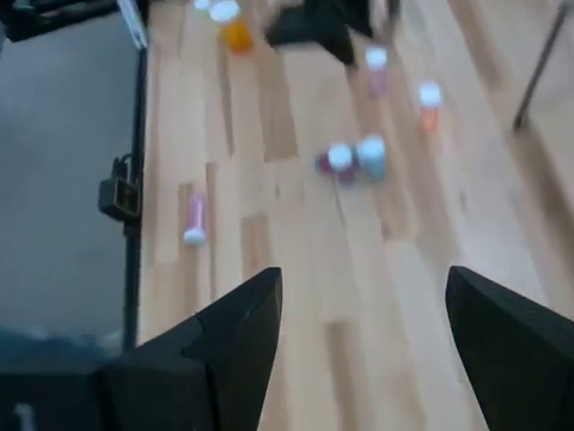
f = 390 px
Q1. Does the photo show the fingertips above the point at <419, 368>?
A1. yes

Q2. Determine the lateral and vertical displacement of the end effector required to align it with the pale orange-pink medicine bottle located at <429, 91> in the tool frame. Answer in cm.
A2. 10.9cm to the right; 3.5cm up

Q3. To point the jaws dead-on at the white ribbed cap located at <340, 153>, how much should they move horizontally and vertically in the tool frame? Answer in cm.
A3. 0.2cm to the right; 3.3cm down

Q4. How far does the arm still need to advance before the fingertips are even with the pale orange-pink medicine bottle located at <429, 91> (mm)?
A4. about 387mm

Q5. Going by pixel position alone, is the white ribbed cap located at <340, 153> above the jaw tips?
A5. yes

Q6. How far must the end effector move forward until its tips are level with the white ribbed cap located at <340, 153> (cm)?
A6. about 35.1cm

